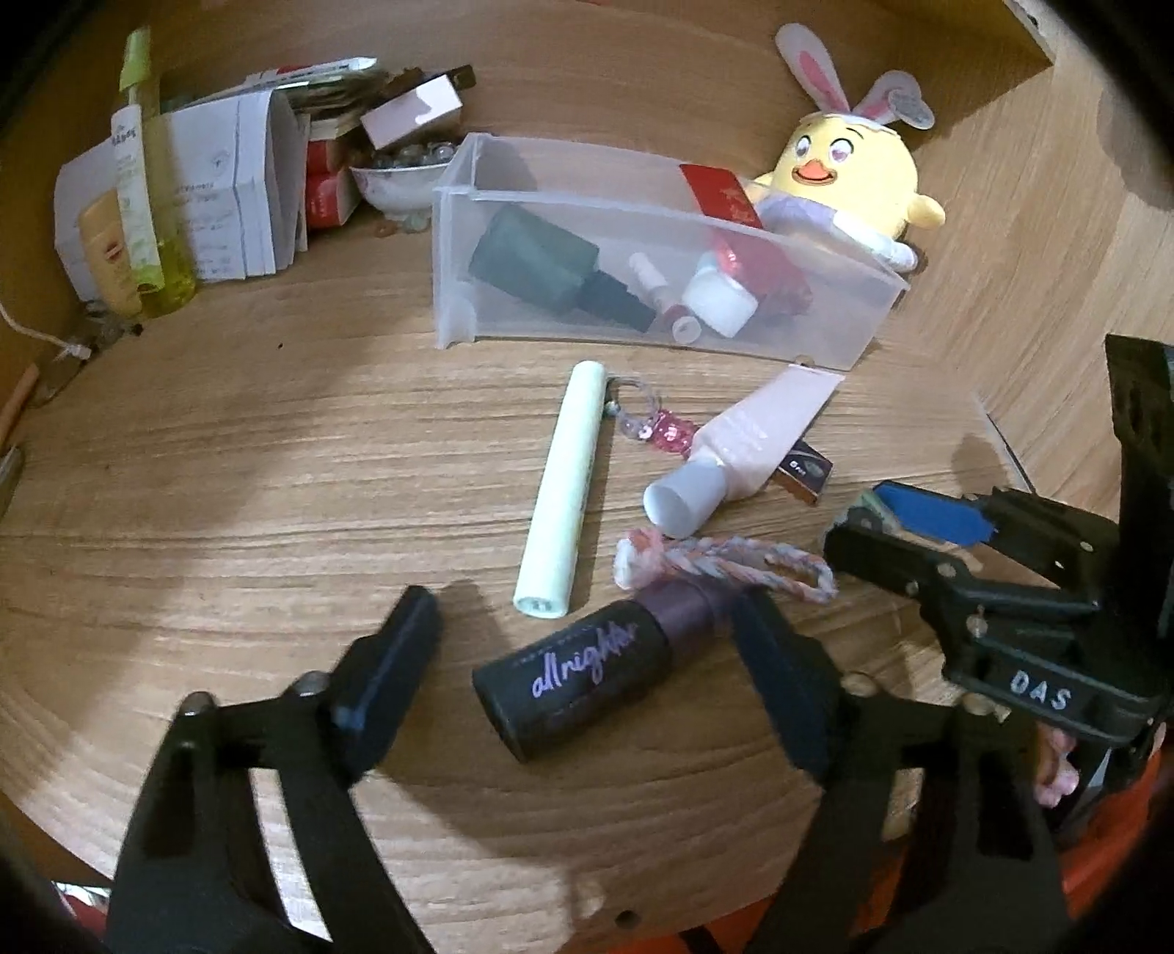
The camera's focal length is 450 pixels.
<question>What's the camera's distance to the pale green stick?</question>
<answer>roughly 5in</answer>
<question>How far from the camera would you say the dark spray bottle is?</question>
<answer>roughly 4in</answer>
<question>Quick one: depth of the beaded charm?</question>
<answer>roughly 7in</answer>
